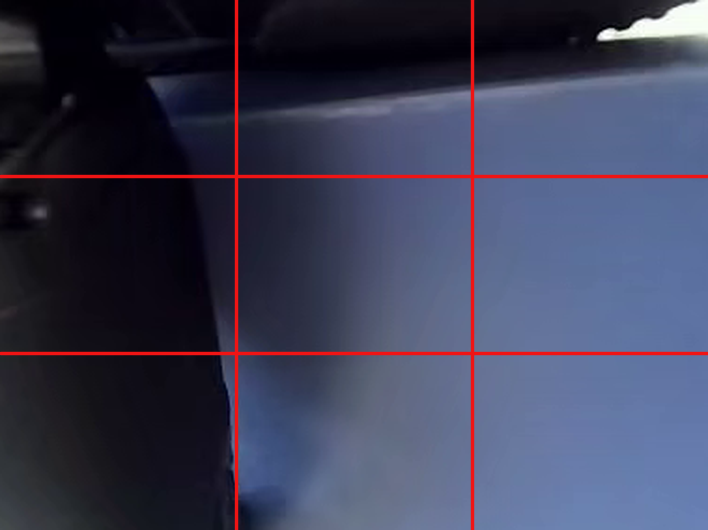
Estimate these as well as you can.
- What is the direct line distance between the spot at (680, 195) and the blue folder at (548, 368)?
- 28 mm
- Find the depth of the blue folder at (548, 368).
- 80 mm
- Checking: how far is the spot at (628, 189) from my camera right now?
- 69 mm
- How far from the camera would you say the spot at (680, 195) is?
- 68 mm
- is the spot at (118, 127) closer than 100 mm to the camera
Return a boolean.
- true
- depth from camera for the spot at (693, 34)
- 65 mm
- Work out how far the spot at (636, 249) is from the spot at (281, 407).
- 53 mm
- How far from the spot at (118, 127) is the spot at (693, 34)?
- 63 mm
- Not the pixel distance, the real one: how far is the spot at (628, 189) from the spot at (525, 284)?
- 16 mm
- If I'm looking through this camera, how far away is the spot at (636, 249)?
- 72 mm
